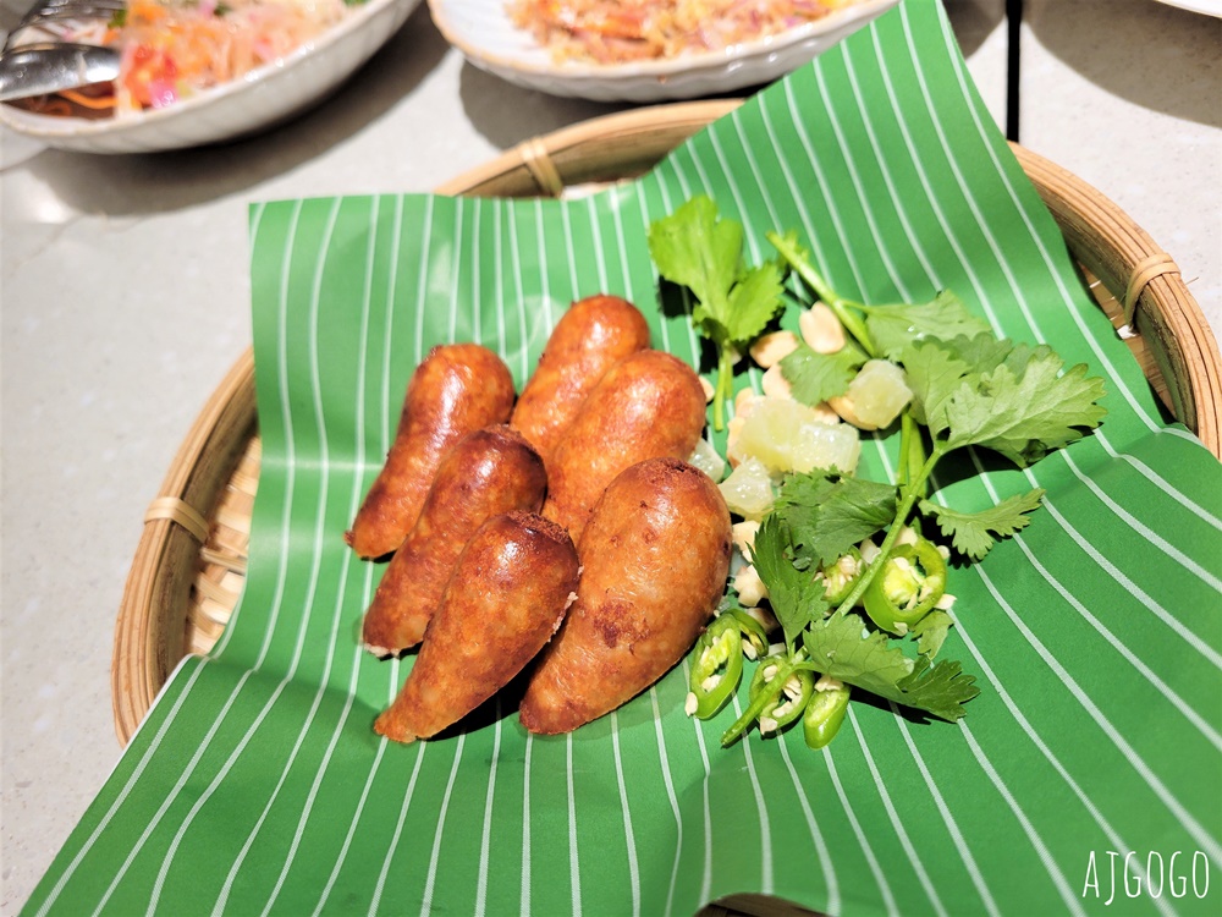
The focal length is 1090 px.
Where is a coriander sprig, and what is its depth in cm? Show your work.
Pixel: (717, 283)
Edge pixels: (691, 199), (725, 424)
Apparent span = √((725 - 691)² + (424 - 199)²) = 228 px
True span ≈ 5.3 cm
Distance = focal length · true span / apparent span = 1090 · 5.3 / 228 = 25.3 cm
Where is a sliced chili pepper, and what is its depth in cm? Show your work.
Pixel: (716, 666)
Edge pixels: (702, 718), (731, 614)
Apparent span = √((731 - 702)² + (718 - 614)²) = 108 px
True span ≈ 2.0 cm
Distance = focal length · true span / apparent span = 1090 · 2.0 / 108 = 20.2 cm
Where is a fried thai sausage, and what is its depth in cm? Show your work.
Pixel: (634, 593)
Edge pixels: (556, 732), (700, 471)
Apparent span = √((700 - 556)² + (732 - 471)²) = 298 px
True span ≈ 5.5 cm
Distance = focal length · true span / apparent span = 1090 · 5.5 / 298 = 20.1 cm
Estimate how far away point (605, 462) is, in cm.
22.3
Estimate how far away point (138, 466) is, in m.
0.300
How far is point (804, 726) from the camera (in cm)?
19.7
